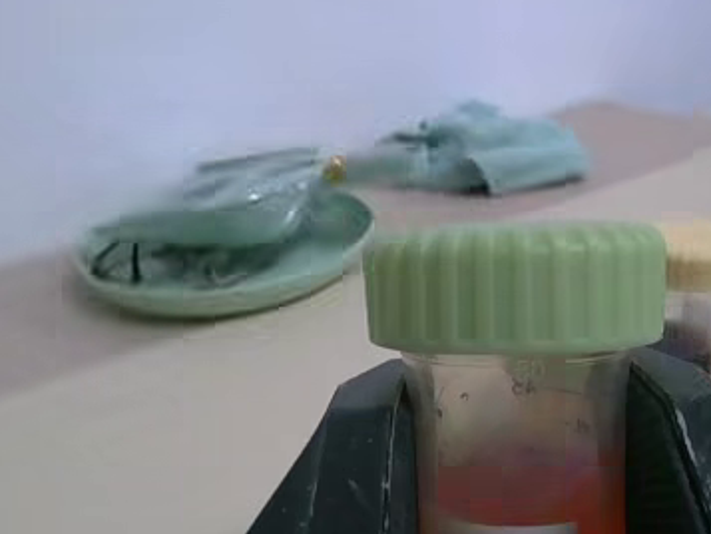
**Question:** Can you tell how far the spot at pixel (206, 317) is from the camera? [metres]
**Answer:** It's roughly 0.50 m from the lens.

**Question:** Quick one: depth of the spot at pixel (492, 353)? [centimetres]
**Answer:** Around 8 cm.

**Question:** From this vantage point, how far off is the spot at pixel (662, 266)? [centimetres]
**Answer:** 8 cm, roughly.

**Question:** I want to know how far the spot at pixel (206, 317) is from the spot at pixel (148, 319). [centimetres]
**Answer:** I'd say 4 cm.

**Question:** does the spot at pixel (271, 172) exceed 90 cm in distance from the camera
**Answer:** No

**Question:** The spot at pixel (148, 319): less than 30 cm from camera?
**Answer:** No

